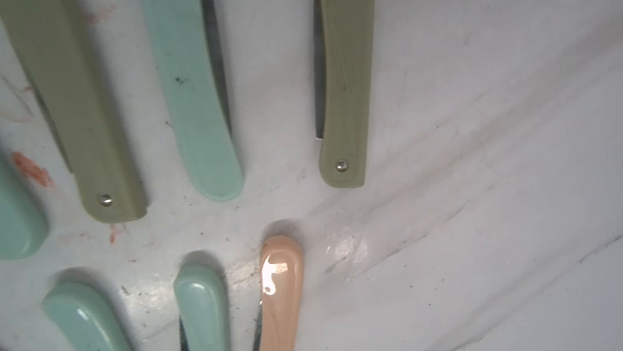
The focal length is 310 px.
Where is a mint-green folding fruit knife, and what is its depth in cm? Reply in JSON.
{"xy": [201, 296], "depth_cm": 15.4}
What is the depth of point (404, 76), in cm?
14.0
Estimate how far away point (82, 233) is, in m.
0.139
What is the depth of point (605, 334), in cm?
24.6
